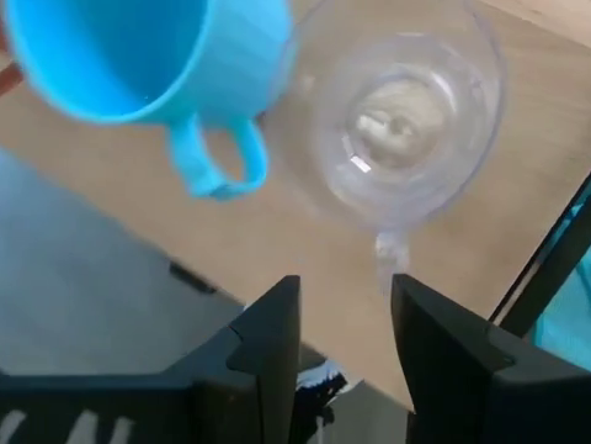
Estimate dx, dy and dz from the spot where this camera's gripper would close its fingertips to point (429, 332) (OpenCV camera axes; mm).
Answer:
(12, 3, -30)

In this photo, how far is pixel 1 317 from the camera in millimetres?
1605

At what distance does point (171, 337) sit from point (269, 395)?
1.390 meters

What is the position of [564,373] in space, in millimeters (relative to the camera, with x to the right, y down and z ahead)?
(40, 22, 57)

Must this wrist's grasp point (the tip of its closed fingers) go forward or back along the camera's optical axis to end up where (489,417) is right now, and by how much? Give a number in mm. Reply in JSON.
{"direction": "back", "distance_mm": 50}

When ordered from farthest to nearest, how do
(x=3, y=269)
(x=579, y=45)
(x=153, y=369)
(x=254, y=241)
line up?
(x=3, y=269), (x=153, y=369), (x=254, y=241), (x=579, y=45)

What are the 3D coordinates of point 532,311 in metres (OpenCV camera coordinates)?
(0.095, 0.036, 0.155)

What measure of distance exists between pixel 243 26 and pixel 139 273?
1326mm

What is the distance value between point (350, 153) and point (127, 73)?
11.1 centimetres

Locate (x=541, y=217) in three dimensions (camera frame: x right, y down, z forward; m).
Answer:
(0.114, -0.002, 0.180)

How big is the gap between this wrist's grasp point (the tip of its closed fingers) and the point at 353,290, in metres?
0.110

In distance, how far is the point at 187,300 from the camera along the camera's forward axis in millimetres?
1305

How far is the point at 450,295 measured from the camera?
199 mm

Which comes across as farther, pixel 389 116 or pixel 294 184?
pixel 294 184

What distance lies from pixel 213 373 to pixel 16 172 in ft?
5.642

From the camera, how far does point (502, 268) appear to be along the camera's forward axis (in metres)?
0.188

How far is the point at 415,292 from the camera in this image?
0.090 metres

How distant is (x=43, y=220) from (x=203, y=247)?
147.2 centimetres

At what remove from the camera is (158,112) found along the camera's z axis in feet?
0.447

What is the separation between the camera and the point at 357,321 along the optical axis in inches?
8.59

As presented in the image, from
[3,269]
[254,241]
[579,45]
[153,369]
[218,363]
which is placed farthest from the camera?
[3,269]

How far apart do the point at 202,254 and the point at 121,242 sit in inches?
48.37

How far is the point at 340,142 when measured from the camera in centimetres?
20.7

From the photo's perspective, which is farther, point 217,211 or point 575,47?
point 217,211

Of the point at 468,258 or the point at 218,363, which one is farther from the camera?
the point at 468,258

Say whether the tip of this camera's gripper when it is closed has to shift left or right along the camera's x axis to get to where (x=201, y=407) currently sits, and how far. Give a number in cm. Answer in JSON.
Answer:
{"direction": "left", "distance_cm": 2.3}

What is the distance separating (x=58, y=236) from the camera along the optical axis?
56.68 inches
